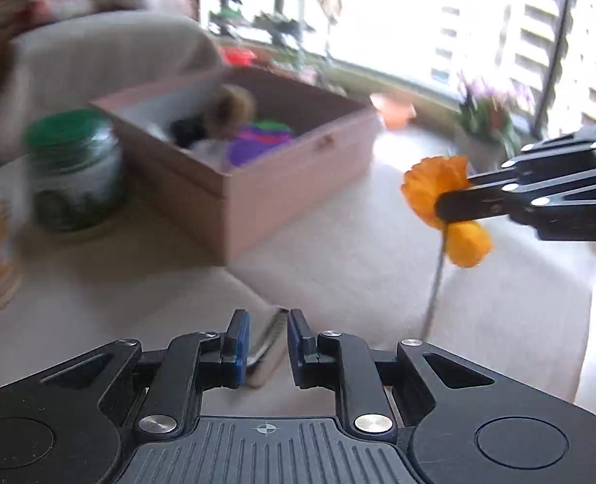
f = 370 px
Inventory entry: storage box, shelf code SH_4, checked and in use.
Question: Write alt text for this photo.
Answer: A black gripper at the bottom of the view faces a covered surface with an open box, a lidded jar and a flower held by another gripper.

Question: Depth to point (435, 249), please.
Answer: Roughly 27.8 cm

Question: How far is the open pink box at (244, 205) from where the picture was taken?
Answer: Roughly 22.8 cm

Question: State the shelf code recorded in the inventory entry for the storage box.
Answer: The shelf code recorded for the storage box is SH_4.

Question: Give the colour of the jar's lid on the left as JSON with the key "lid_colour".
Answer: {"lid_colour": "green"}

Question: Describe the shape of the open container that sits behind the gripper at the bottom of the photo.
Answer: It is a rectangular box with straight sides.

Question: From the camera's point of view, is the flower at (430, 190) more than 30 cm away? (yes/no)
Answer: No

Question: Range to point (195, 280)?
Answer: Roughly 22.6 cm

